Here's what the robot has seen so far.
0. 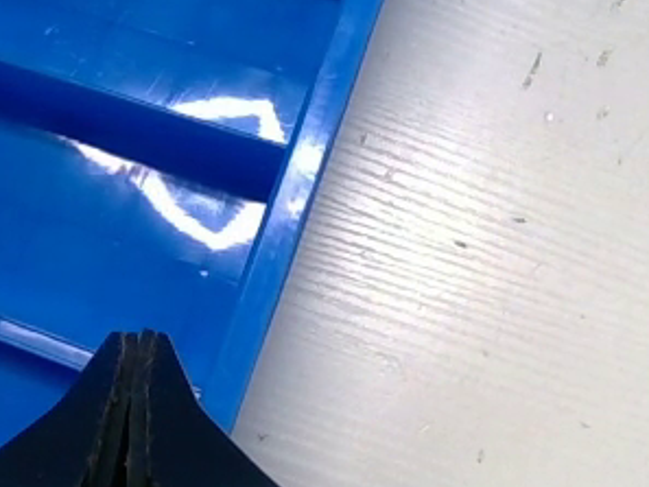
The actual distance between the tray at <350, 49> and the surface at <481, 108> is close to 3.8 inches.
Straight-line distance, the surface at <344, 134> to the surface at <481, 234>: 2.4 inches.
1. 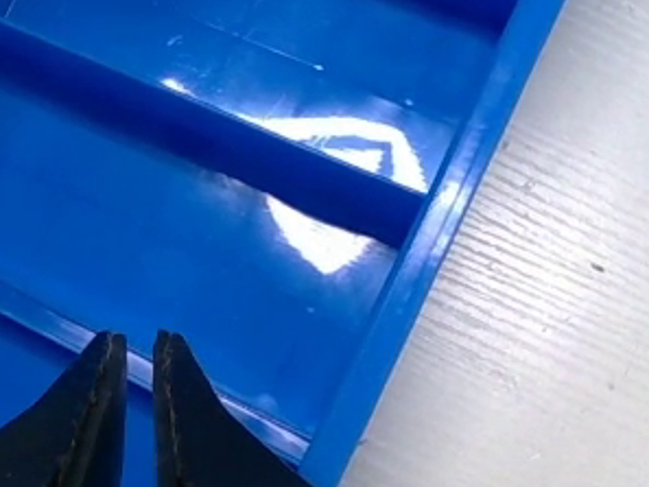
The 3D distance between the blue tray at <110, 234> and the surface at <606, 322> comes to 6.8 inches.
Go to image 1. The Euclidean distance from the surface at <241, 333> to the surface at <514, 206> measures 4.0 inches.
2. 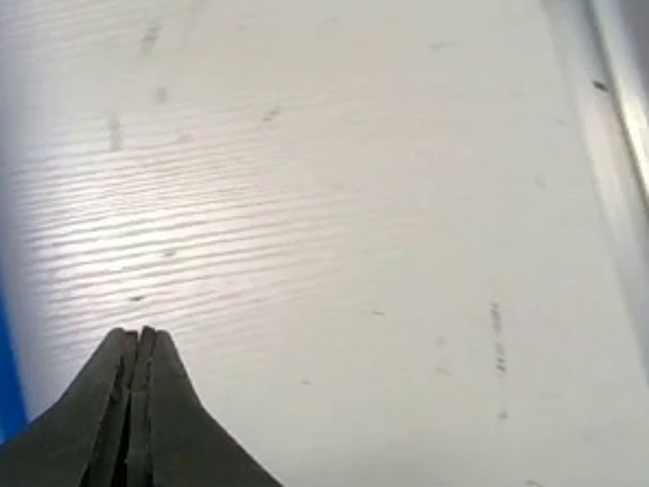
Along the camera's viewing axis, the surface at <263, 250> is 13.4 inches out.
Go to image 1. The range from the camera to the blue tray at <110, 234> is 12.1 inches.
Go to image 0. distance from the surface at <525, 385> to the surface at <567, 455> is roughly 1.0 inches
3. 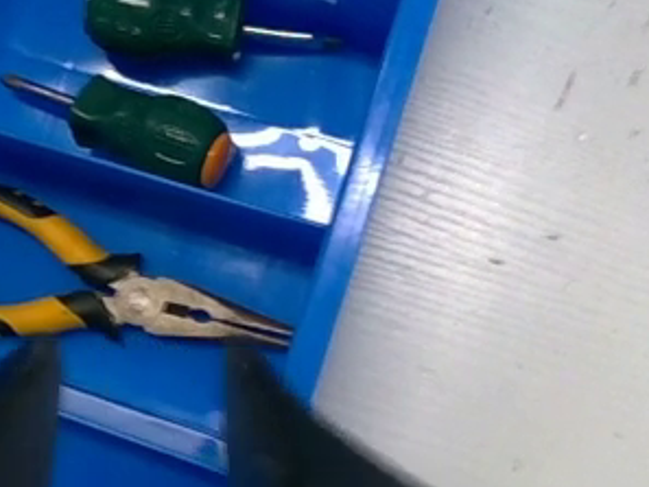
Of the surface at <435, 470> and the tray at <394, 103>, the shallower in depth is the tray at <394, 103>.
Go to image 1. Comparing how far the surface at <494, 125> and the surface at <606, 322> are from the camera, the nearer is the surface at <494, 125>.
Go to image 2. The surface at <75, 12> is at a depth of 13.6 inches.
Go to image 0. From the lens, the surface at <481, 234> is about 12.4 inches away.
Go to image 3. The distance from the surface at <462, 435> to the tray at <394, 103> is 5.3 inches.
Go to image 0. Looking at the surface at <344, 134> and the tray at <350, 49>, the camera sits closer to the tray at <350, 49>.
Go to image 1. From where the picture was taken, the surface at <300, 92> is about 12.3 inches away.
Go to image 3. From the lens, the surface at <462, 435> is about 12.6 inches away.
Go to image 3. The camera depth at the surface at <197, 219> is 12.6 inches.
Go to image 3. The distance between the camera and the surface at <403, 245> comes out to 12.9 inches.
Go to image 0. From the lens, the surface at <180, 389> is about 4.4 inches away.
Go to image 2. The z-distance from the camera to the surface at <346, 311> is 13.5 inches.
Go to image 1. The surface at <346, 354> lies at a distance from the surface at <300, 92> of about 3.7 inches.
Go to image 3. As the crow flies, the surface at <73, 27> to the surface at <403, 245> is 6.2 inches.
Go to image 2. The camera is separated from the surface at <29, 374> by 12.5 inches.
